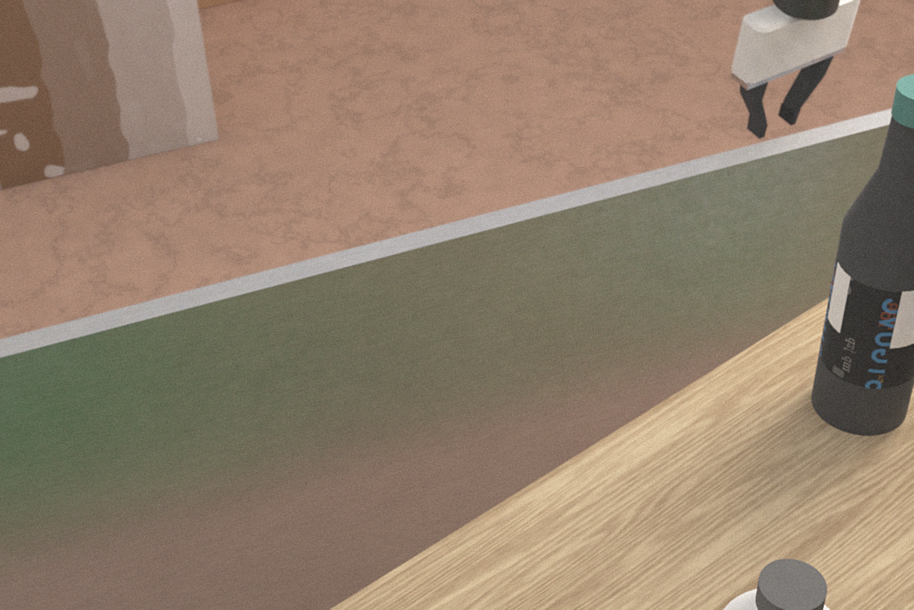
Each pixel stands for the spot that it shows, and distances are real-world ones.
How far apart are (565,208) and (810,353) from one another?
23.2 cm

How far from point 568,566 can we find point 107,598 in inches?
19.13

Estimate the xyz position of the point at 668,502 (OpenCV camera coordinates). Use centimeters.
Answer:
(12.6, 11.8, 82.1)

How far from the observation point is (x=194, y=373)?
1013mm

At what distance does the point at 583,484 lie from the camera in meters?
0.835

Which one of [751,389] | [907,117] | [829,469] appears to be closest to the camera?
[907,117]

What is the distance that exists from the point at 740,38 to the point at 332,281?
39.4cm

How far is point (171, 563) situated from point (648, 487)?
1.518 ft

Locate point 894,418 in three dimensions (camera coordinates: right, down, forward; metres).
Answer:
(0.272, 0.070, 0.856)

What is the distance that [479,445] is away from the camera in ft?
3.863

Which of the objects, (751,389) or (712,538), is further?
(751,389)

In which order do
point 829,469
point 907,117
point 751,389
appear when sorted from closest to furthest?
point 907,117 < point 829,469 < point 751,389

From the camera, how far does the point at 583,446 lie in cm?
123.1

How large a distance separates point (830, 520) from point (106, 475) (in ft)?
1.759

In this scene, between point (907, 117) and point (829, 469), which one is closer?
point (907, 117)

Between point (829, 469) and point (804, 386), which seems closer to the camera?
point (829, 469)

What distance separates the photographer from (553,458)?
1.225 meters

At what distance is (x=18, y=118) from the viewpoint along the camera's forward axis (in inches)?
110.53

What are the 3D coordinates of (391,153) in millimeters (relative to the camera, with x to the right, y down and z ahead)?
(-141, -327, 2958)

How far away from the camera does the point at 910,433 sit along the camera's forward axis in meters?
0.861

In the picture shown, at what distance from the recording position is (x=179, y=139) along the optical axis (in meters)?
2.978

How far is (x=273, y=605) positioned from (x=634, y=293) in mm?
413

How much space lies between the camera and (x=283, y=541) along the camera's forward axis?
1.154 m
